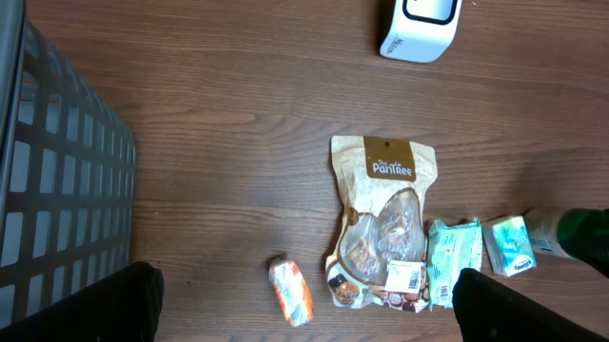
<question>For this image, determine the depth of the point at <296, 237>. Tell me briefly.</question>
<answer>40.7 cm from the camera.</answer>
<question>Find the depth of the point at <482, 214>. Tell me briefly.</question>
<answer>Approximately 45.1 cm.</answer>
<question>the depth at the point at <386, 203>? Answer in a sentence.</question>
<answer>I'd say 39.1 cm.</answer>
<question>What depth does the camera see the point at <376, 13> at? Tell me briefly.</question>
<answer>Close to 46.0 cm.</answer>
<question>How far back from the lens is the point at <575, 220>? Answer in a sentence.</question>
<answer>The depth is 39.0 cm.</answer>
